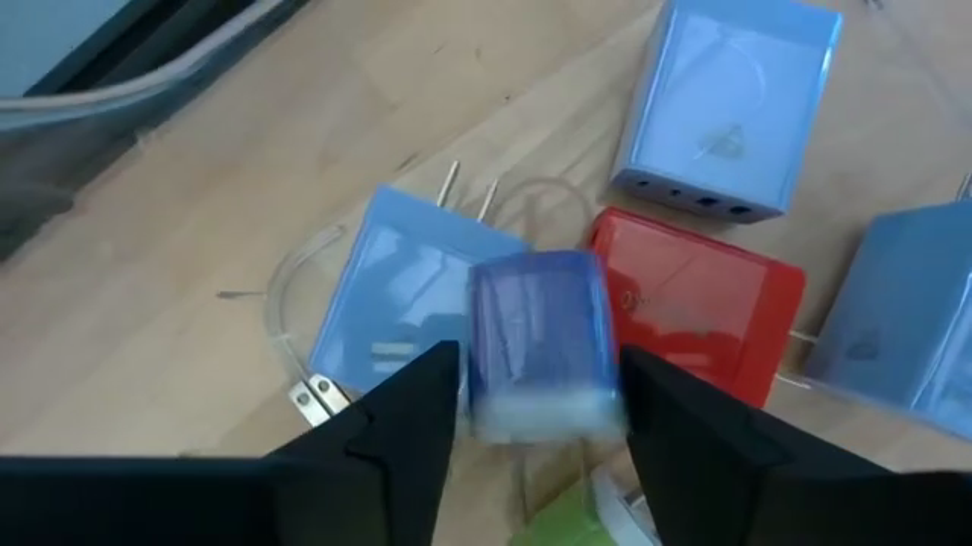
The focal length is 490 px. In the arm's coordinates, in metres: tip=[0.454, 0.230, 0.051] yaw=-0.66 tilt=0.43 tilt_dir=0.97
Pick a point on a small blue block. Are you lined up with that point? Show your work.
Small blue block: at (541, 348)
Going straight down, the gripper lands at: (535, 363)
Gap right in the picture: about 0.001 m
Gap up in the picture: about 0.004 m
Picture right, in the arm's axes = (cos(yaw), sin(yaw)) = (cos(-0.66), sin(-0.66)) = (0.790, -0.613)
Picture up, in the arm's axes = (-sin(yaw), cos(yaw)) = (0.613, 0.790)
Move = gap right * picture right + gap up * picture up = 0.001 * (0.790, -0.613) + 0.004 * (0.613, 0.790) = (0.003, 0.003) m
Target = tip + move = (0.454, 0.230) + (0.003, 0.003) = (0.457, 0.233) m
Length of the move = sqrt(0.003^2 + 0.003^2) = 0.004 m
Lined up (within 0.02 m)? 0.004 < 0.02, so yes
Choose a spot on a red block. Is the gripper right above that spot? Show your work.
Red block: at (699, 304)
Going straight down, the gripper lands at: (535, 363)
Gap right in the picture: about 0.044 m
Gap up in the picture: about 0.013 m
Picture right, in the arm's axes = (cos(yaw), sin(yaw)) = (cos(-0.66), sin(-0.66)) = (0.790, -0.613)
Picture up, in the arm's axes = (-sin(yaw), cos(yaw)) = (0.613, 0.790)
Move = gap right * picture right + gap up * picture up = 0.044 * (0.790, -0.613) + 0.013 * (0.613, 0.790) = (0.043, -0.017) m
Target = tip + move = (0.454, 0.230) + (0.043, -0.017) = (0.497, 0.213) m
Length of the move = sqrt(0.043^2 + (-0.017)^2) = 0.046 m
Lined up (within 0.02 m)? 0.046 >= 0.02, so no
